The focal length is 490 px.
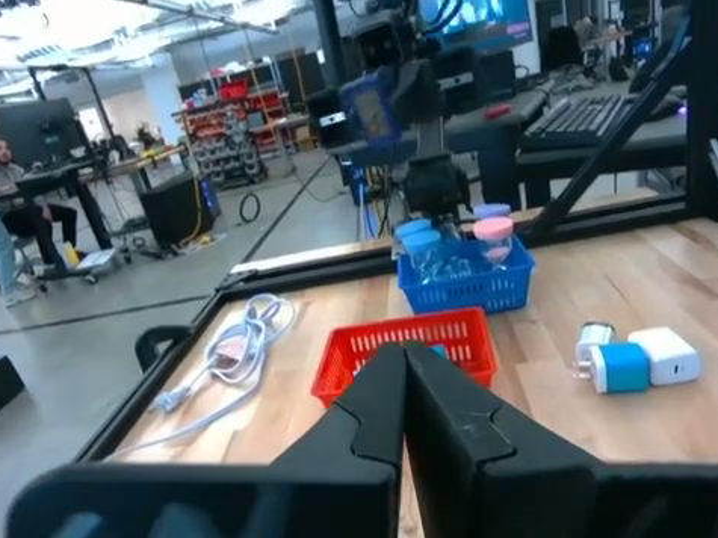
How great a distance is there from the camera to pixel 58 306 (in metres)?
3.677

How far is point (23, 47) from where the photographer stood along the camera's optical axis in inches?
175.34

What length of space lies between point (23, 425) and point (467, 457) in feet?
9.038

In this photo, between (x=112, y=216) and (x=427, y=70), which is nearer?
(x=427, y=70)

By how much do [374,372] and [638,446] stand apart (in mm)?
341

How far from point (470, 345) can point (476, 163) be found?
0.613 m

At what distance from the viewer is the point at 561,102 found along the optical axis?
1.236m

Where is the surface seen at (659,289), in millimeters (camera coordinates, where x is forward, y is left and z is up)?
(523, -323, -22)

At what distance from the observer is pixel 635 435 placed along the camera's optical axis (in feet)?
1.157

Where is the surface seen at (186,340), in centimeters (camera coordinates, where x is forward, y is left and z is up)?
(65.1, 23.0, -9.6)

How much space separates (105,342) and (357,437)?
320.4 cm

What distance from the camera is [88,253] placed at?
4294mm

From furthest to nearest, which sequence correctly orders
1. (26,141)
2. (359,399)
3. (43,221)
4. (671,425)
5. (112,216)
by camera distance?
1. (112,216)
2. (43,221)
3. (26,141)
4. (671,425)
5. (359,399)

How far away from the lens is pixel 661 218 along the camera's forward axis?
2.194ft

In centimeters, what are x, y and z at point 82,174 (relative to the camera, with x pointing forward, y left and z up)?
(385.2, 218.9, 74.7)

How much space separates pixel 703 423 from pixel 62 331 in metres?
3.591

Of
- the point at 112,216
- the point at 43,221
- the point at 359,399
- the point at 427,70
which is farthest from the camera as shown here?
the point at 112,216

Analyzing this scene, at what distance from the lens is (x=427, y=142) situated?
2.134 ft

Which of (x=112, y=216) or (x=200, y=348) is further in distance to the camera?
(x=112, y=216)

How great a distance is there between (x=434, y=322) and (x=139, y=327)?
9.405 ft

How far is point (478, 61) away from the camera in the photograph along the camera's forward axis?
477 millimetres

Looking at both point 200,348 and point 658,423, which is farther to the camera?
point 200,348

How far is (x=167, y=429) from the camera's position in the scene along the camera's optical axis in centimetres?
49.4
